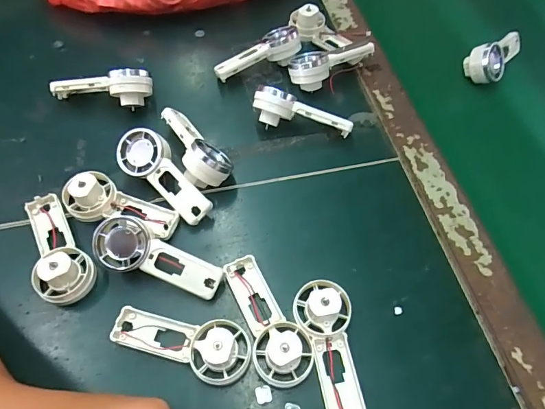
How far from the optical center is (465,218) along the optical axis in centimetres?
32.8

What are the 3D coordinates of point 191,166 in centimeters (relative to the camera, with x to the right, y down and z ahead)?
(-6.5, -3.1, 31.9)

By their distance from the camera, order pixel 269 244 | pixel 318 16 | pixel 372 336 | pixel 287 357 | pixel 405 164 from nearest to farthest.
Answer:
1. pixel 287 357
2. pixel 372 336
3. pixel 269 244
4. pixel 405 164
5. pixel 318 16

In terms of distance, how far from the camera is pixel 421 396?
0.260m

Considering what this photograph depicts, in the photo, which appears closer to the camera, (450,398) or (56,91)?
(450,398)

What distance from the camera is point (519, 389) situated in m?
0.261

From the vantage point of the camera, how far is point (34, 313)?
11.39 inches

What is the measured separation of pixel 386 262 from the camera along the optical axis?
1.010ft

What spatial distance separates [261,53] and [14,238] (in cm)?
27.6

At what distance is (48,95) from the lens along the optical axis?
38.2 centimetres

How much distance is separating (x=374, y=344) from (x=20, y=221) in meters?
0.289

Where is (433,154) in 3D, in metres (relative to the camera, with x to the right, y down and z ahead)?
(0.149, -0.047, 0.365)

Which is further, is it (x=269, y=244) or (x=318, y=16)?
(x=318, y=16)

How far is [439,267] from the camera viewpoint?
12.05 inches

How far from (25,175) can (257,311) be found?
0.234 meters

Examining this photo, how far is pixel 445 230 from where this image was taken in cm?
32.2

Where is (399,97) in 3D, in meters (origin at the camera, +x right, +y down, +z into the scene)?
(0.129, -0.108, 0.400)

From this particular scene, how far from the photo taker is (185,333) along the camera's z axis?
0.892 feet

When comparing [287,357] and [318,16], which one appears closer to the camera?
[287,357]

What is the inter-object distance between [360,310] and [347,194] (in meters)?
0.101

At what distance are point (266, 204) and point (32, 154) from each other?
218 mm

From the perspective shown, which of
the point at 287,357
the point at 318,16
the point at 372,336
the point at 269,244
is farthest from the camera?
the point at 318,16

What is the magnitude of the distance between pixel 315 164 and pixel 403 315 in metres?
0.146
